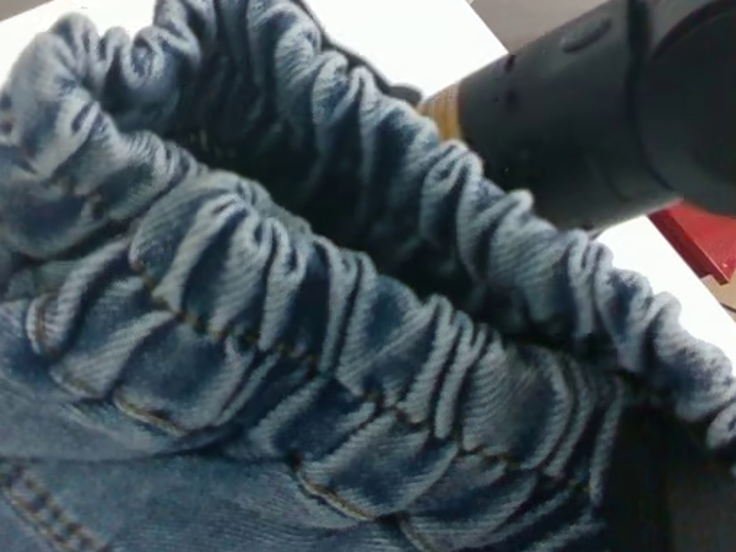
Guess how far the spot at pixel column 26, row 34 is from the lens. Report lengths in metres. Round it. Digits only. 0.41
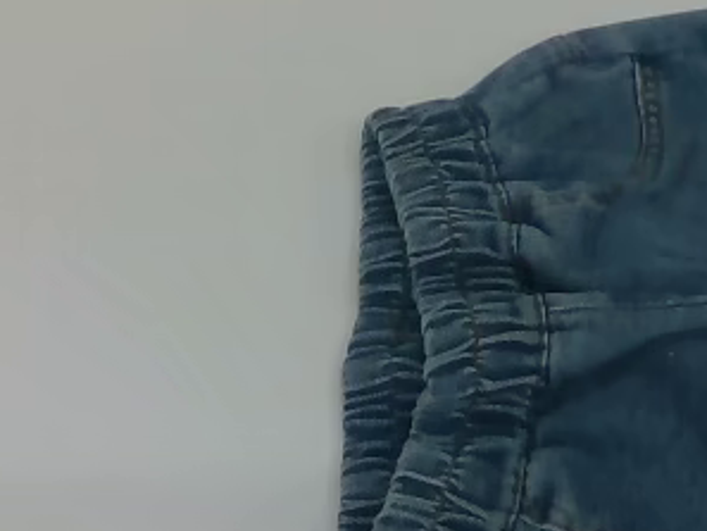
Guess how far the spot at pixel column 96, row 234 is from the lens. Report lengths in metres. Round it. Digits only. 0.58
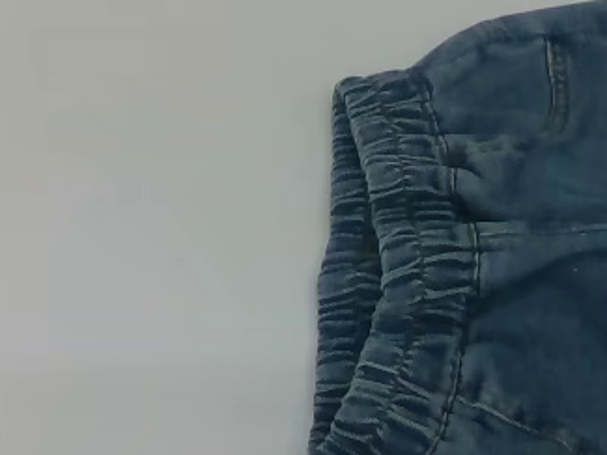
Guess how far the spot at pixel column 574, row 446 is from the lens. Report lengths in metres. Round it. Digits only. 0.45
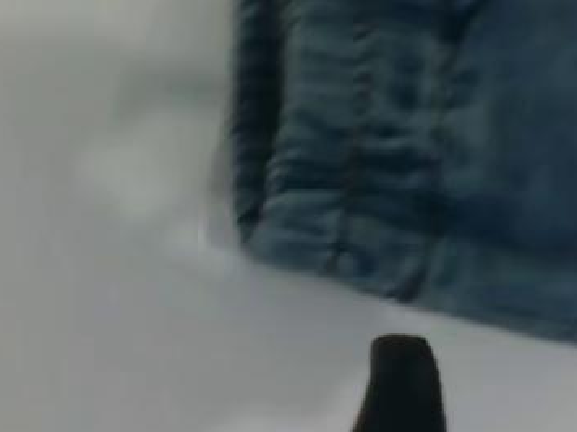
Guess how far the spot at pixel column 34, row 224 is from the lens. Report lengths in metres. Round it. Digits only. 0.26
